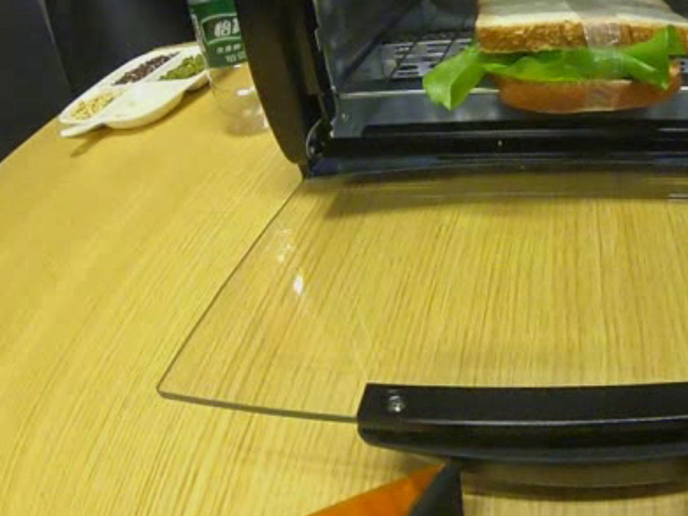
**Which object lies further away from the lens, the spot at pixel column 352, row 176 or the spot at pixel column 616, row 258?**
The spot at pixel column 352, row 176.

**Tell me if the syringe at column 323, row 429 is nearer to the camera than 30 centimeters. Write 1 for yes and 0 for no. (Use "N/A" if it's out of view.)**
N/A

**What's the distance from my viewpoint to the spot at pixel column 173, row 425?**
21.1 centimeters.

